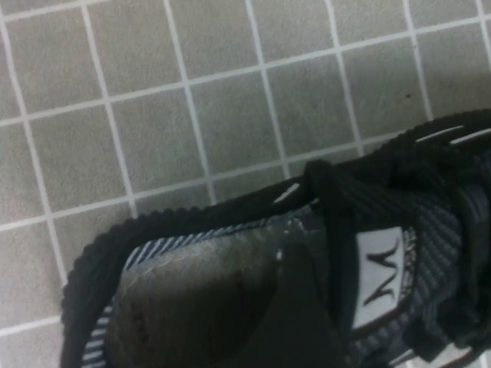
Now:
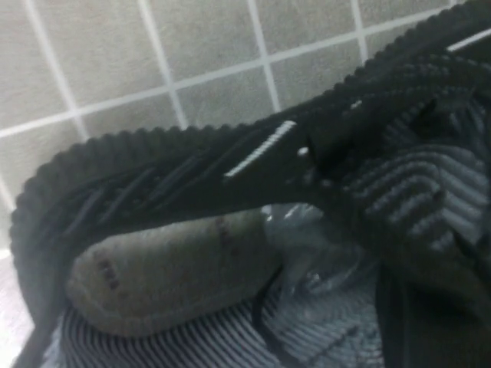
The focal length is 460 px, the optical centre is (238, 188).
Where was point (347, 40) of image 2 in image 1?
[348, 148]
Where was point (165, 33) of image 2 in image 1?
[207, 138]
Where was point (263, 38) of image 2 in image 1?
[283, 145]
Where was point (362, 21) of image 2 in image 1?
[360, 134]
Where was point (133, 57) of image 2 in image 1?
[182, 156]
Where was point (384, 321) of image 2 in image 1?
on the gripper
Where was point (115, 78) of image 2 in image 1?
[166, 171]
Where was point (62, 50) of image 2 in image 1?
[128, 148]
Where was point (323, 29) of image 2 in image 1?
[329, 139]
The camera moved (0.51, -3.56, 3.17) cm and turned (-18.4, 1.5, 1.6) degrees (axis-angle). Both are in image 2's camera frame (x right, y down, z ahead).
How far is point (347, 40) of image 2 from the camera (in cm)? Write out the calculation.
Match in image 1: (348, 148)
Lens distortion: small
Corrected for the turn = (348, 148) rotated by (18.4, -1.5, -1.6) degrees = (341, -13)
Disparity in y = -13 - 40 = -53 px
Pixels from centre = -13 - 188 = -201 px
Depth = (focal length * move down - pixels from centre * move ahead) / disparity = (460 * (-3.56) - (-201) * 3.17) / (-53) = (-1637.6 - (-637.17)) / (-53) = -1000.43 / (-53) = 18.9 cm
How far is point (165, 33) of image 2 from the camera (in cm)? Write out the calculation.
Match in image 1: (207, 138)
Lens distortion: small
Corrected for the turn = (207, 138) rotated by (18.4, -1.5, -1.6) degrees = (188, -22)
Disparity in y = -22 - 33 = -55 px
Pixels from centre = -22 - 188 = -210 px
Depth = (focal length * move down - pixels from centre * move ahead) / disparity = (460 * (-3.56) - (-210) * 3.17) / (-55) = (-1637.6 - (-665.7)) / (-55) = -971.9 / (-55) = 17.7 cm
